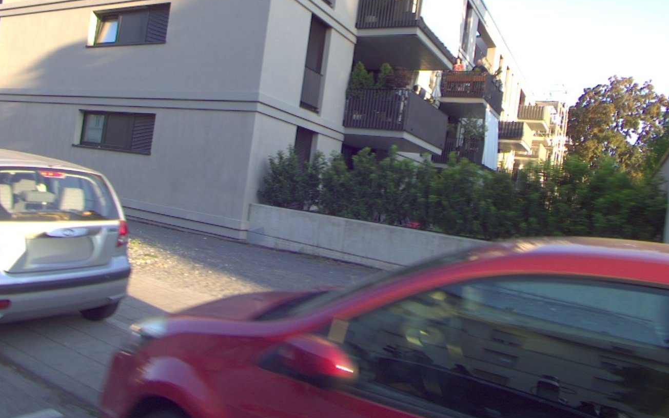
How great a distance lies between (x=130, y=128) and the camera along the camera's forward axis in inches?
553

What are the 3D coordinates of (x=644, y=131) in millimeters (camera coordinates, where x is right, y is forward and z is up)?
(31591, 52655, 7709)

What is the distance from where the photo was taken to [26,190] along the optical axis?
4.80m

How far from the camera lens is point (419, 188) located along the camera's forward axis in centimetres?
993

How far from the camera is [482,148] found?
22483 millimetres

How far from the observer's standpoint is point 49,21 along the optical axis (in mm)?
15775

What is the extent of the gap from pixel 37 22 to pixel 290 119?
397 inches

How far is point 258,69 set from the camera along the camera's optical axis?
455 inches

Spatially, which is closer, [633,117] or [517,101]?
[517,101]

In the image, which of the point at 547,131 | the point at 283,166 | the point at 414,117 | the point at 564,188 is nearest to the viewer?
the point at 564,188

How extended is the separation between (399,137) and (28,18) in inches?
510

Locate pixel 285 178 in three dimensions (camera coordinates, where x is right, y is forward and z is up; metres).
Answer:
(-1.13, 11.55, 0.68)

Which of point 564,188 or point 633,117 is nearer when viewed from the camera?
point 564,188

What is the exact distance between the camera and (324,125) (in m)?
14.1

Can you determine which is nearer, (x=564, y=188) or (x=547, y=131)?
(x=564, y=188)

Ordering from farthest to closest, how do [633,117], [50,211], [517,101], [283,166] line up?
[633,117]
[517,101]
[283,166]
[50,211]

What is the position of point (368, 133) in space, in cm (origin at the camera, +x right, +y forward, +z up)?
(97, 1487, 215)

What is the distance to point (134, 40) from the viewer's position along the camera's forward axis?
14.0 metres

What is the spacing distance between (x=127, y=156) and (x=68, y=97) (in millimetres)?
3360

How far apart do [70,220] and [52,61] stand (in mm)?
14216

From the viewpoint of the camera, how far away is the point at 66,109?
15.1m

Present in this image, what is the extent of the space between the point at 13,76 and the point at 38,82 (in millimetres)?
1567

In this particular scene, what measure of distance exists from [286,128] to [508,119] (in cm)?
2918
